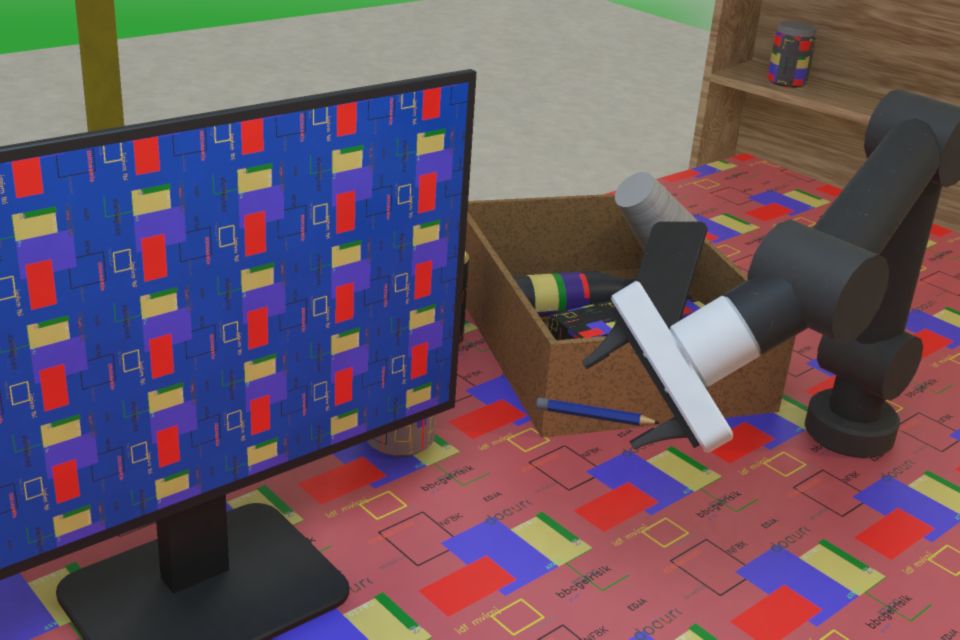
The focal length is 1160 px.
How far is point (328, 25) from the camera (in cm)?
616.4
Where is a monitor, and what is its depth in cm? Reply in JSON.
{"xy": [220, 340], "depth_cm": 93.1}
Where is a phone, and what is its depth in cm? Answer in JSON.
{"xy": [671, 265], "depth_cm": 139.5}
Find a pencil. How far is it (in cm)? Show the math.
Location: (593, 412)
Endpoints: (536, 403), (659, 423)
Span in pixels = √((659 - 536)² + (423 - 403)²) = 125 px
True span ≈ 10.5 cm
Depth = focal length × true span / span in pixels = 1160 × 10.5 / 125 = 97.4 cm
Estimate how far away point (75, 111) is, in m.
4.700
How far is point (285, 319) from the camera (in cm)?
96.5
